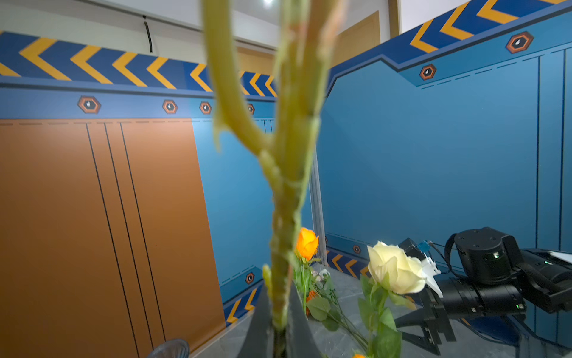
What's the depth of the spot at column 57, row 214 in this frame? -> About 19.8 inches.
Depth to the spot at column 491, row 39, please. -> About 21.8 inches.
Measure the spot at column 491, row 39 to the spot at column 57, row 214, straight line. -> About 48.4 inches.
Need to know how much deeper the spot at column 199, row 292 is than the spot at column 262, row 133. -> About 26.3 inches.
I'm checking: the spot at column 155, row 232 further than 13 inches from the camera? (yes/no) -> Yes.
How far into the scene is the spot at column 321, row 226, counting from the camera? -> About 44.3 inches.
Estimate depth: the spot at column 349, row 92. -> About 34.8 inches.
